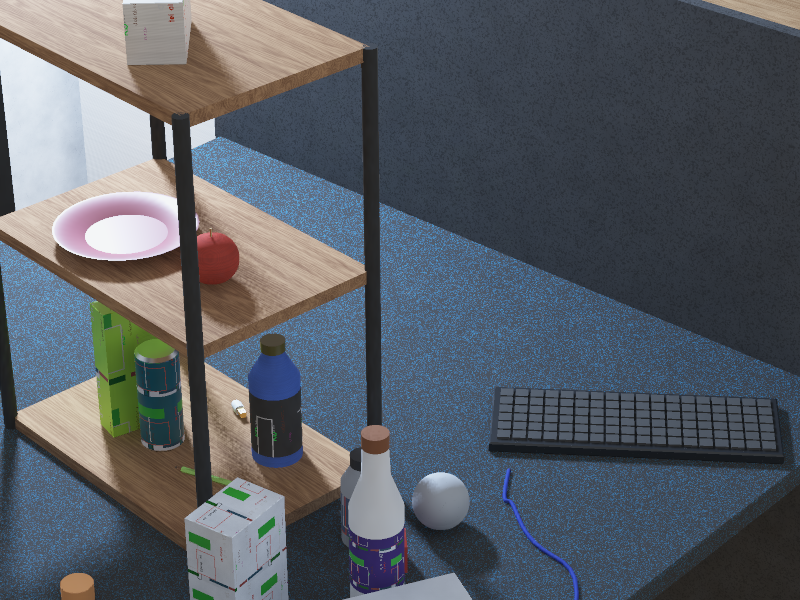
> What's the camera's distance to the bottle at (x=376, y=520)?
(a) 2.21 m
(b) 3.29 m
(a)
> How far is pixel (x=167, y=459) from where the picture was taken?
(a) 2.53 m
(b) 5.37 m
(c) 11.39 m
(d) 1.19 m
(a)
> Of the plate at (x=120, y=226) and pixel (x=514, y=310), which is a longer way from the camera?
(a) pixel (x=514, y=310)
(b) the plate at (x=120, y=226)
(a)
